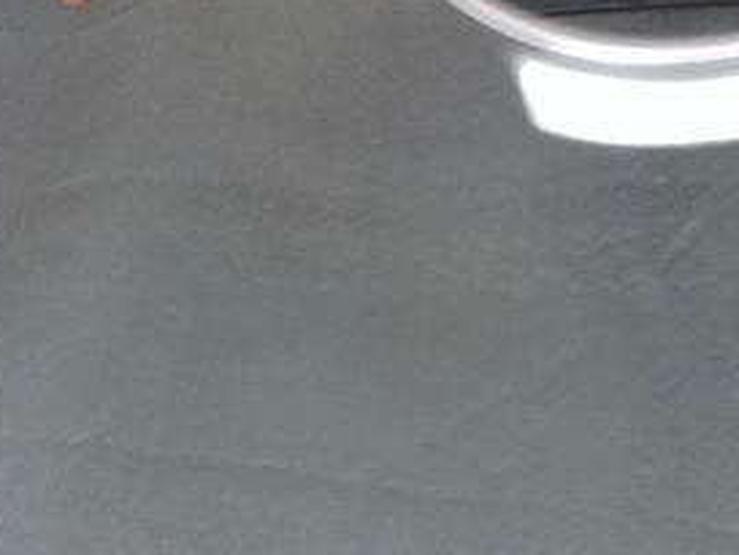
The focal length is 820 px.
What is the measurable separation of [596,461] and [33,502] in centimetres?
24.8

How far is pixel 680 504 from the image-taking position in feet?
1.019

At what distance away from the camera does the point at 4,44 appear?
21.45 inches

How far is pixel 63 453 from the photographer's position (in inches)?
15.19

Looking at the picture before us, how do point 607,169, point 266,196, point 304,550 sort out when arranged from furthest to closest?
point 266,196 → point 607,169 → point 304,550

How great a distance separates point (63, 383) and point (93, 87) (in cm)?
18.5

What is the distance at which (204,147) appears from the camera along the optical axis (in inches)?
17.39

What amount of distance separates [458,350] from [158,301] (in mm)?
150

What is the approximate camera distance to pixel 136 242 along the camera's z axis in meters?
0.428

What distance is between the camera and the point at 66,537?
367 millimetres

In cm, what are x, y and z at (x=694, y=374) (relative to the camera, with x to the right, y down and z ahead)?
(13.1, 3.9, 32.8)

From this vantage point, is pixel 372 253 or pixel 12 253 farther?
pixel 12 253

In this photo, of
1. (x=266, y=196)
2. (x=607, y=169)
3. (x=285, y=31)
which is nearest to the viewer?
(x=607, y=169)

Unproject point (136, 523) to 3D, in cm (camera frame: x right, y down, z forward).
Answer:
(-10.0, 10.6, 36.3)

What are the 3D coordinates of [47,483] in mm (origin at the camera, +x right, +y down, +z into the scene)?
(-145, 93, 381)

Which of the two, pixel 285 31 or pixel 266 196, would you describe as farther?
pixel 285 31

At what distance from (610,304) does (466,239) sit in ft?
0.243

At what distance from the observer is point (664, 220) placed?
35.7 cm

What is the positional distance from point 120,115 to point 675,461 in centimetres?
34.2

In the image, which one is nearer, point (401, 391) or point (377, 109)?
point (401, 391)

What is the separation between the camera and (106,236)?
436 mm

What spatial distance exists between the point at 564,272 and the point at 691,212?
60 millimetres

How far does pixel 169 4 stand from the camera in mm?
503
